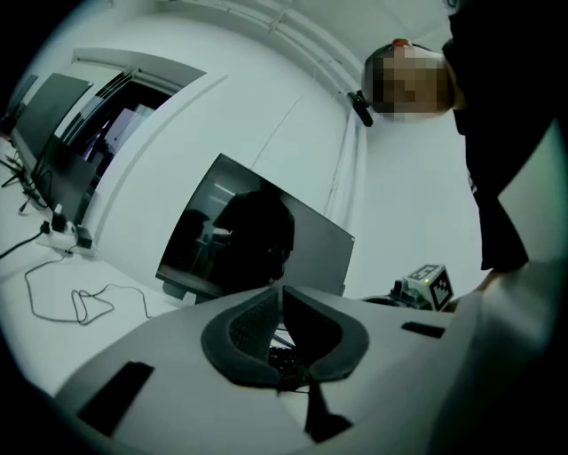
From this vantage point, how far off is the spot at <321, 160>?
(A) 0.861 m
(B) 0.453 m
A
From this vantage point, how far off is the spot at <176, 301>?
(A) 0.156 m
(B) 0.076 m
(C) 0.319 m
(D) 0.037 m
C
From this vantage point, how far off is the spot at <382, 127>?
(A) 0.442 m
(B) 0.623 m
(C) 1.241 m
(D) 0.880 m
C
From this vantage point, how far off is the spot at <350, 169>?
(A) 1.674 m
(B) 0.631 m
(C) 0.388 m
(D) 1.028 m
D
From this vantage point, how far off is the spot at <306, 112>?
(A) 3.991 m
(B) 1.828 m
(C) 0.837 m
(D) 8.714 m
C
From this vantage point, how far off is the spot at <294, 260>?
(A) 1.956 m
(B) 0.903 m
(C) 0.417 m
C
